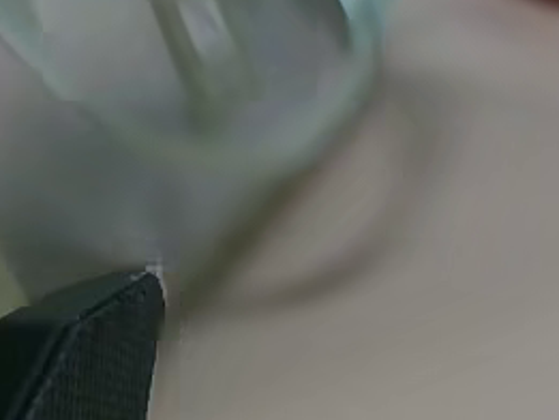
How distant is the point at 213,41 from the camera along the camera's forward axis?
0.267m

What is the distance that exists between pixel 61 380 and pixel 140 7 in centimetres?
18.3

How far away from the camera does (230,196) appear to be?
0.301 meters

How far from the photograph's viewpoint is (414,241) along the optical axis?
29.3cm

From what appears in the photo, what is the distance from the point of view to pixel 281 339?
264 millimetres

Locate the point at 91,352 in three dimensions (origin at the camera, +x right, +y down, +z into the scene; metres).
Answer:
(-0.017, 0.013, 0.081)

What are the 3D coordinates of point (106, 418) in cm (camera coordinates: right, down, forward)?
(-1.6, 2.0, 8.4)

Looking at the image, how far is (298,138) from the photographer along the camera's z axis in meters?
0.295

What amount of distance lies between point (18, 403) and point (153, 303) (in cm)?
3.2

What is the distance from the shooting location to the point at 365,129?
35.5 centimetres

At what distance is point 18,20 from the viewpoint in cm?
20.0

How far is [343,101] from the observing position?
313mm

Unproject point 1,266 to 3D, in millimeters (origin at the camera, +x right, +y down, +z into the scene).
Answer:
(-68, 14, 217)

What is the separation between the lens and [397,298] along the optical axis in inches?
10.67
